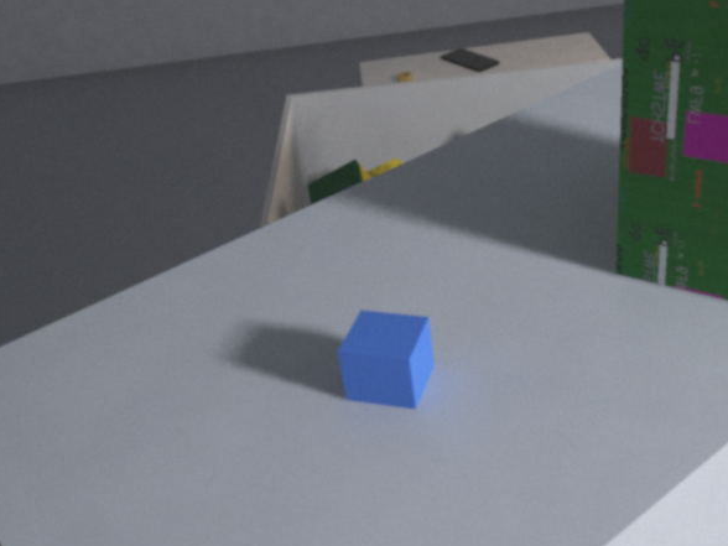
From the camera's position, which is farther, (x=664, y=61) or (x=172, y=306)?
(x=172, y=306)

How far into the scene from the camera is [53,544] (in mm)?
300

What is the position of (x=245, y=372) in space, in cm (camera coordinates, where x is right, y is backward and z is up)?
(-4.7, -36.0, -3.9)

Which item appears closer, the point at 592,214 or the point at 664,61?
the point at 664,61

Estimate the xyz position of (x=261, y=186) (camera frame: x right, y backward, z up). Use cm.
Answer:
(-32.5, -287.5, 27.7)

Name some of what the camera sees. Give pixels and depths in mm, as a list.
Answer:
- block (386, 359): 319 mm

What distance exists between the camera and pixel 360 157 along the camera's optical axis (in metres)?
1.087

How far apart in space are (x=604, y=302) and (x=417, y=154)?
73.5 centimetres

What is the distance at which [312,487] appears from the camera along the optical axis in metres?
0.304

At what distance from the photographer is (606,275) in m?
0.381

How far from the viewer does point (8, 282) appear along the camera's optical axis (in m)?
2.583

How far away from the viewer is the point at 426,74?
7.113ft

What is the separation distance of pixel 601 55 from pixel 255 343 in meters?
1.951

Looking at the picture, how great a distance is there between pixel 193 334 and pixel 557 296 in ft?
0.510

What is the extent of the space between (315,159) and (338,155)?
0.095 ft

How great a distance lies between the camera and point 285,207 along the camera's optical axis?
913 millimetres

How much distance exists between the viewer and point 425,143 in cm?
107.5
